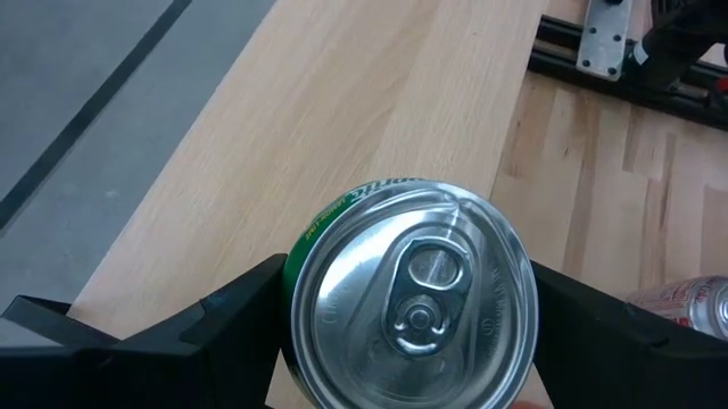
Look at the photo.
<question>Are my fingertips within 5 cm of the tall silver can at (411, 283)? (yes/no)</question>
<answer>Yes.</answer>
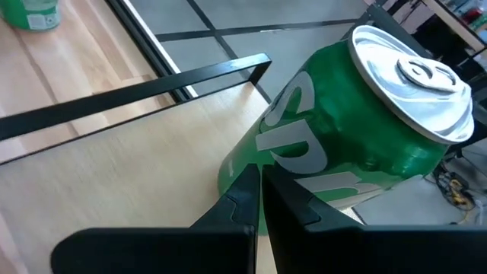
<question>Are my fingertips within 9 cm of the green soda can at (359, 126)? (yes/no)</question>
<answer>Yes.</answer>
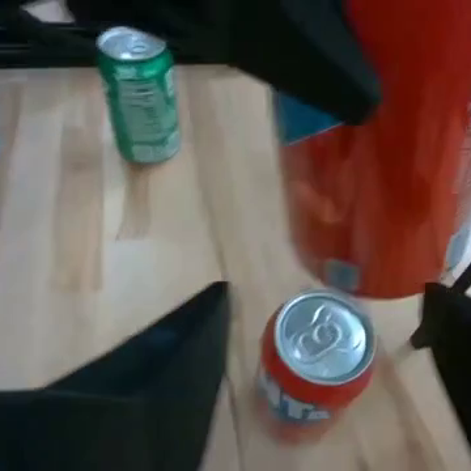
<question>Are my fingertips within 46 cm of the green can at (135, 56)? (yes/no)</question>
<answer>Yes.</answer>
